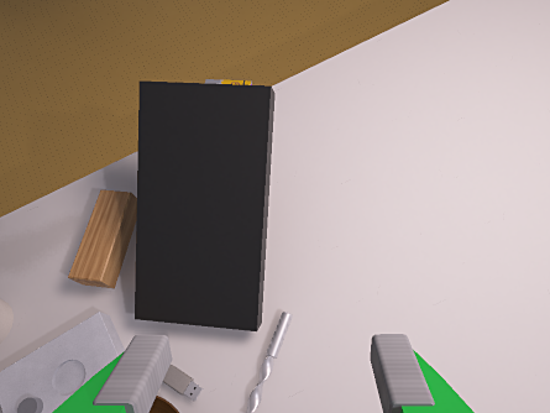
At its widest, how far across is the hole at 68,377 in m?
around 0.029 m
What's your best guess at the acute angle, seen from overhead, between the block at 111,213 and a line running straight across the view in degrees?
around 81°
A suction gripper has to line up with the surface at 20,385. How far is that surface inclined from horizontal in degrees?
around 0°
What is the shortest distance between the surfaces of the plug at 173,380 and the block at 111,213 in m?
around 0.096 m
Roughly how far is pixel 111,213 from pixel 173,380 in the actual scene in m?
around 0.172 m
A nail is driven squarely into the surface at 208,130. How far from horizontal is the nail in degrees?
around 61°
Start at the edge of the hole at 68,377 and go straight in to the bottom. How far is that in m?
around 0.004 m
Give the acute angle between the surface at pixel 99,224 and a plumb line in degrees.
around 90°
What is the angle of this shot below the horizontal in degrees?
around 61°
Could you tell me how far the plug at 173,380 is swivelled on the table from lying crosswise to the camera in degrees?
around 32°
